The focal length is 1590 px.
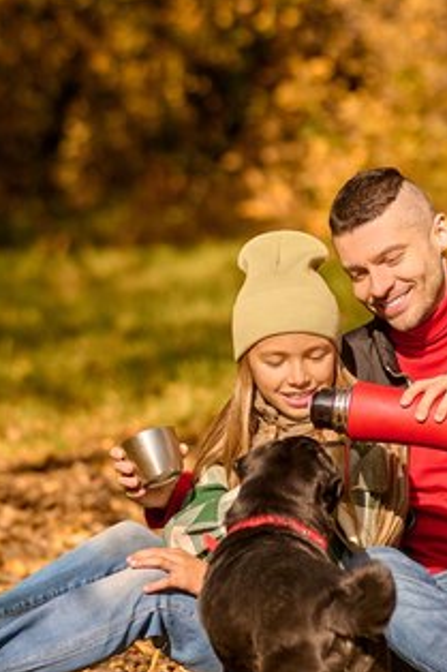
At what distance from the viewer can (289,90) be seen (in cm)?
1603

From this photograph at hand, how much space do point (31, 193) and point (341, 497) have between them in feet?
52.1

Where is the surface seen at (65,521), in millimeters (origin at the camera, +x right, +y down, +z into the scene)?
(-658, 769, 6650)

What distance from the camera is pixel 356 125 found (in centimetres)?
1417

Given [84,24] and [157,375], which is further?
[84,24]

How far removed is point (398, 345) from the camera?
13.3 ft

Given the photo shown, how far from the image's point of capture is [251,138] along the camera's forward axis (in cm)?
1880

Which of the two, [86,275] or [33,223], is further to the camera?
[33,223]

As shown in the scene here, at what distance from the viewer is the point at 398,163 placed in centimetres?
1377

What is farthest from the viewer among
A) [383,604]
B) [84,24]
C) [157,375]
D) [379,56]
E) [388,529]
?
[84,24]

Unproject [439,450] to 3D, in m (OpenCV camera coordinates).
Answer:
(0.52, 0.28, 3.86)

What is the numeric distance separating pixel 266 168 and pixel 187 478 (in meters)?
14.3

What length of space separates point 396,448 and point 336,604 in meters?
0.82

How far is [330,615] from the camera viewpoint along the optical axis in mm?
3149

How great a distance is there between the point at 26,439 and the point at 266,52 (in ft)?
38.1

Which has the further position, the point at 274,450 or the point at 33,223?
the point at 33,223

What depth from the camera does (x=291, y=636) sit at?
10.4 feet

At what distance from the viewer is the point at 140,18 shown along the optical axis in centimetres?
1761

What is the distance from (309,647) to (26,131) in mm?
16331

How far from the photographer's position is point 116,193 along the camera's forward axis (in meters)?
19.3

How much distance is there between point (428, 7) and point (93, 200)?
7313 mm

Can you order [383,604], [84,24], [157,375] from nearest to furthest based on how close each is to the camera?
[383,604] < [157,375] < [84,24]

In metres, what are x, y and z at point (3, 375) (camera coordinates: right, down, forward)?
(-1.37, 0.25, 9.97)
